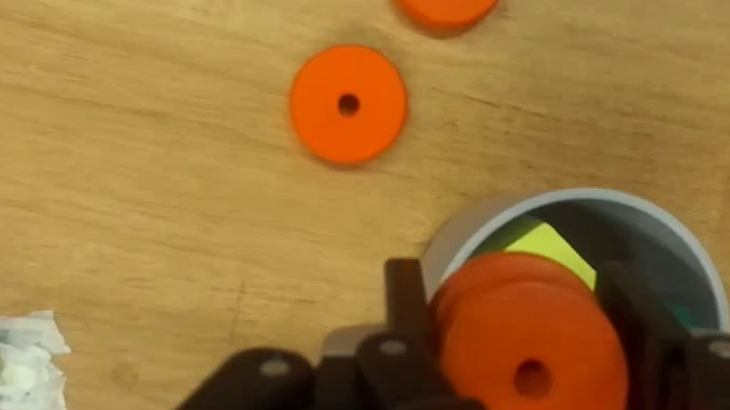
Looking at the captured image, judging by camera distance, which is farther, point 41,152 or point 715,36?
point 715,36

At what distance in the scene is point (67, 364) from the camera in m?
0.258

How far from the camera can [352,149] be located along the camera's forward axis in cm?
25.1

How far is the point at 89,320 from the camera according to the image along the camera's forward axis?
0.258 metres

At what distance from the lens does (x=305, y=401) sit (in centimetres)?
11.6

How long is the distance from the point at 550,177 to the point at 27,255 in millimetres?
174

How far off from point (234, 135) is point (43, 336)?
0.090m

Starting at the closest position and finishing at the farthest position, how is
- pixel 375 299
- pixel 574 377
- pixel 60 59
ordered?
pixel 574 377 → pixel 60 59 → pixel 375 299

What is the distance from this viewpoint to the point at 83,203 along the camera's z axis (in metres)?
0.253

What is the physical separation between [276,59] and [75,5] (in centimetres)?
6.3

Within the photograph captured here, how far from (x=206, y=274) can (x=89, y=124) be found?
2.38 inches

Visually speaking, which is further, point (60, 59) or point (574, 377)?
point (60, 59)

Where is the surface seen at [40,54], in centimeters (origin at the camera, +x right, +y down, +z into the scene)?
(-10.1, -4.7, 24.6)

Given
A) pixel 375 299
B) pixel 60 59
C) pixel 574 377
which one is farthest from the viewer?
pixel 375 299

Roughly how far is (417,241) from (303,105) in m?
0.060

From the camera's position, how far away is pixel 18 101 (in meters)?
0.247

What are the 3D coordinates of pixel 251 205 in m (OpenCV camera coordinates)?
(-0.037, 0.000, 0.259)

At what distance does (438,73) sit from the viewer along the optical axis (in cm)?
26.1

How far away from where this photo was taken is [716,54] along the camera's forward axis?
0.271 metres

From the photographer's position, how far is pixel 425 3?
0.810 ft

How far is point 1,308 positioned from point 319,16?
0.139m

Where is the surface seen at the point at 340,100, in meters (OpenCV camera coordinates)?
(-0.008, -0.033, 0.254)
